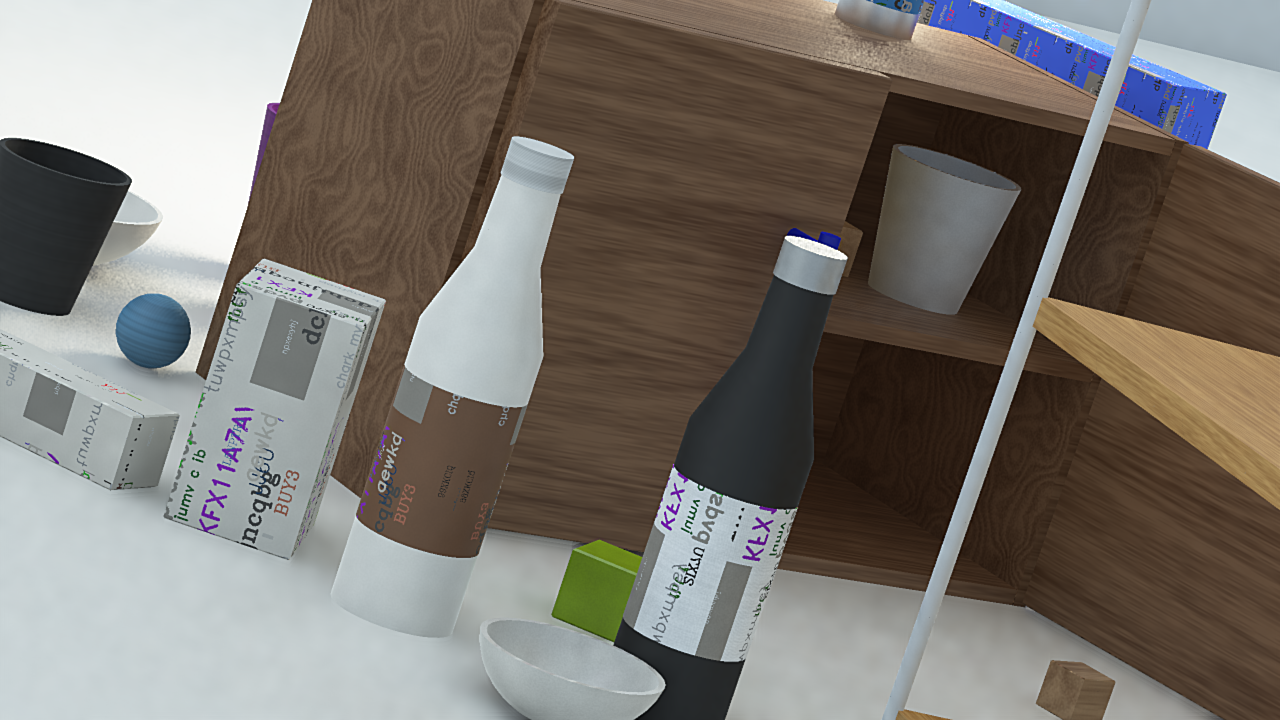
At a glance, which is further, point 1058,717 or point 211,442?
point 1058,717

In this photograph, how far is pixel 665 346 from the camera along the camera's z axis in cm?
253.6

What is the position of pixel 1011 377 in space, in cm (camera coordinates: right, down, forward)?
(17.6, 0.8, 234.3)

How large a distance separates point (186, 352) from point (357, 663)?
51.4cm

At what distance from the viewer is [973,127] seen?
2.830 m

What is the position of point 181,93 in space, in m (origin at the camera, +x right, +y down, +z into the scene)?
(-0.319, -0.186, 3.448)

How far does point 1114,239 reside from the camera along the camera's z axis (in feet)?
8.912

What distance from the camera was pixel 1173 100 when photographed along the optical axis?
284.1 cm

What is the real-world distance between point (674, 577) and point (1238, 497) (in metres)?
0.495

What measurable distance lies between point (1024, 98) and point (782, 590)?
0.297 m

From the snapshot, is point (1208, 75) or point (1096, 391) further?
point (1208, 75)

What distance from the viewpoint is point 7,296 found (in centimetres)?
266.2

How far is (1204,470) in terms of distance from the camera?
8.714 ft

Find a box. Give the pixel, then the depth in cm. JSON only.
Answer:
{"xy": [274, 408], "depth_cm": 232.8}

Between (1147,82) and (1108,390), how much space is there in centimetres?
22.8

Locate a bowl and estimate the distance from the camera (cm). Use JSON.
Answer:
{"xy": [565, 672], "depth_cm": 225.8}

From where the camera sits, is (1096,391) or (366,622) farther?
(1096,391)

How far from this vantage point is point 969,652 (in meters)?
2.601

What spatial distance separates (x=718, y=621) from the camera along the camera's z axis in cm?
224.8
